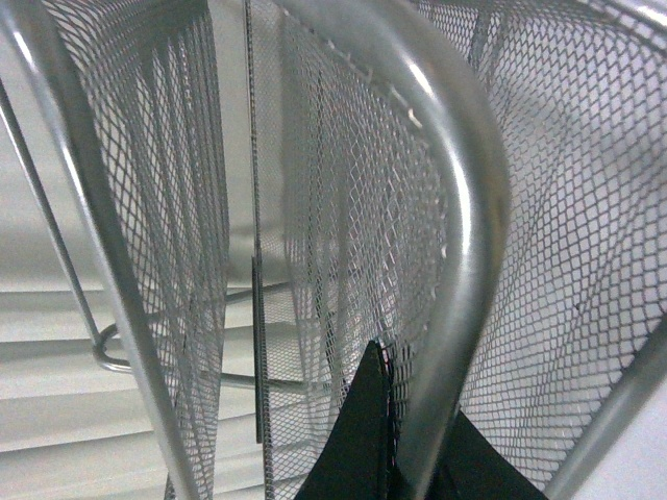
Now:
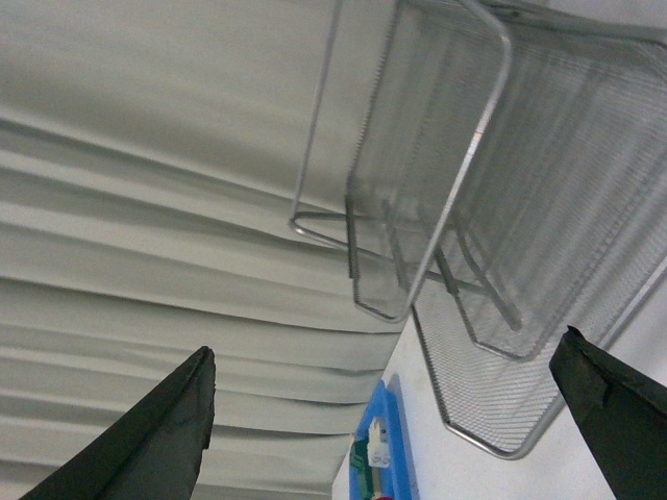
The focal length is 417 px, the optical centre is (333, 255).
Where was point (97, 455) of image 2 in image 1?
on the gripper
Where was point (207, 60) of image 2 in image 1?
out of view
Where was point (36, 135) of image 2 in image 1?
out of view
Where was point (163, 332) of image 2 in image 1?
[27, 480]
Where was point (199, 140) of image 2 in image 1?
out of view
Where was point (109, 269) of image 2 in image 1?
out of view
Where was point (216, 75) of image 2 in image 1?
out of view
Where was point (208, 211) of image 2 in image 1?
[8, 334]
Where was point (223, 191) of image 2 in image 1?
[18, 303]
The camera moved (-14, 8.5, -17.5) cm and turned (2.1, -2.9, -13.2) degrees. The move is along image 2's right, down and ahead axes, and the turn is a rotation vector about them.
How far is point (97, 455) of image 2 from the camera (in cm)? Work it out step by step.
In image 1: it moves with the camera, so can't triangulate
Estimated depth ≈ 6.5 cm
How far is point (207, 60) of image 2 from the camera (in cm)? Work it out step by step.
In image 1: out of view, so can't triangulate
Estimated depth ≈ 53.5 cm
